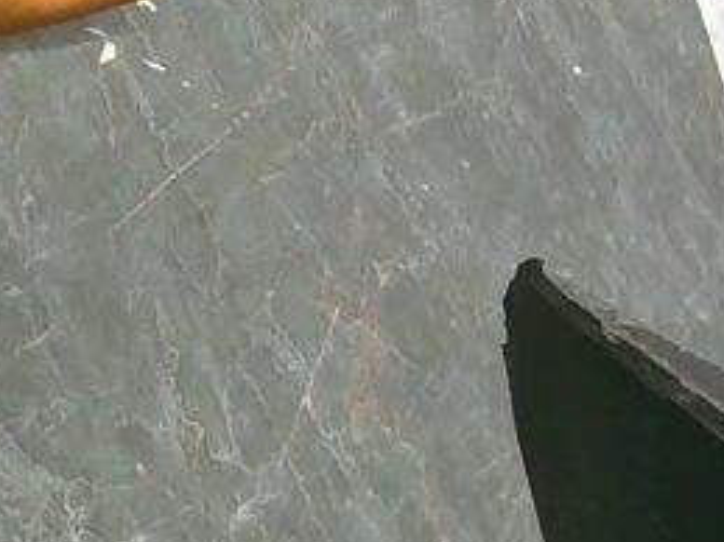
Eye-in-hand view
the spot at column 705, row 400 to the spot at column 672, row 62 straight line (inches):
20.3
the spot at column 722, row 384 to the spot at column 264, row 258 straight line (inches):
11.1
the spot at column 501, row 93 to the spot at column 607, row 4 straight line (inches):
4.0
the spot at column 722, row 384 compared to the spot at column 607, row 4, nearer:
spot at column 722, row 384
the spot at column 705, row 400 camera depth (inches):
4.2
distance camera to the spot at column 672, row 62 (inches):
23.5
